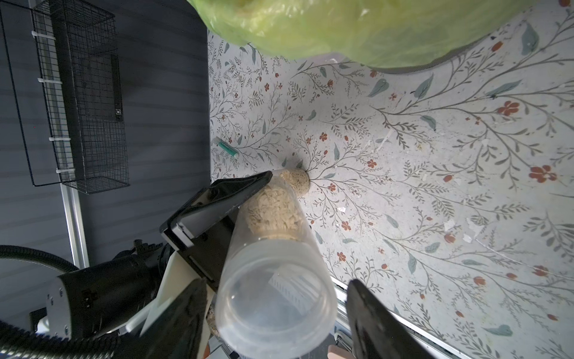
> Before grasping the yellow-green bag at (383, 33), should you move the gripper right? (yes/no)
Yes.
> How far up or down in the gripper frame must the TCP shift to be aligned with the yellow-green bag at (383, 33)? (in inches)
Move 4.0 in up.
> Determine the axial distance between the fingertips and the yellow-green bag at (383, 33). (in inches)
Estimated 2.3 in.
